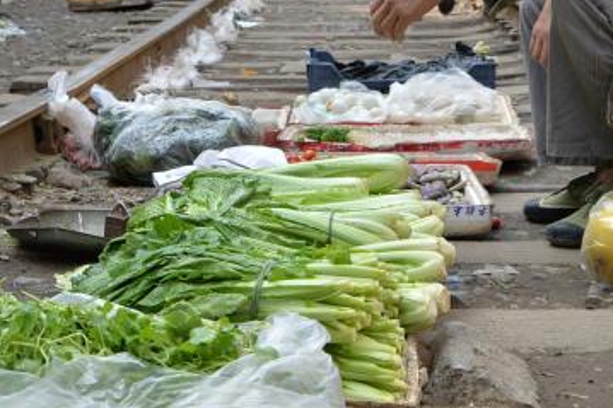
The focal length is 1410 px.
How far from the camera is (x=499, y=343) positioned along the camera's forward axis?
3.36 m

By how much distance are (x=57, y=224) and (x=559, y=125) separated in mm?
1499

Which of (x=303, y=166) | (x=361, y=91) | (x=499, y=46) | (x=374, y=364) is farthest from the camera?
(x=499, y=46)

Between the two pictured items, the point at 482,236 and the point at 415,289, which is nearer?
the point at 415,289

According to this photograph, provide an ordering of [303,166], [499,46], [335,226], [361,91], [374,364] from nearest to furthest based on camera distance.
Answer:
[374,364] < [335,226] < [303,166] < [361,91] < [499,46]

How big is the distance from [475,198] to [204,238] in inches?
64.0

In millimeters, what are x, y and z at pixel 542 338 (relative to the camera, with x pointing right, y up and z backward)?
(561, -320, -3418)

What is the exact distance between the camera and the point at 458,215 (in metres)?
4.35

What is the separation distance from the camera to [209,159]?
4.36 metres

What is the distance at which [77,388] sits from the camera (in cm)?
214

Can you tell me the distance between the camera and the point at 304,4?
42.4 ft

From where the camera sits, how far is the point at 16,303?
2433mm

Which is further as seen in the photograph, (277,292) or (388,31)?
(388,31)

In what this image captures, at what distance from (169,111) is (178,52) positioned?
3838mm

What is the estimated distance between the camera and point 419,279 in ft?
10.5

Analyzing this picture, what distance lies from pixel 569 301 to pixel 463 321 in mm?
423

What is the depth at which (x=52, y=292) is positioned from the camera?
145 inches

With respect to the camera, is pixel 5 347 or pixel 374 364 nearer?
pixel 5 347

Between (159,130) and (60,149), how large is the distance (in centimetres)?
83

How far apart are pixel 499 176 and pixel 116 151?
1433 mm

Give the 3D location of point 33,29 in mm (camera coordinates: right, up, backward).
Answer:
(-2362, 1504, -12070)

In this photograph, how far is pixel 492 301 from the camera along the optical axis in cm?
378

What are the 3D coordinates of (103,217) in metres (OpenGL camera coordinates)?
(-0.59, -0.04, -4.09)
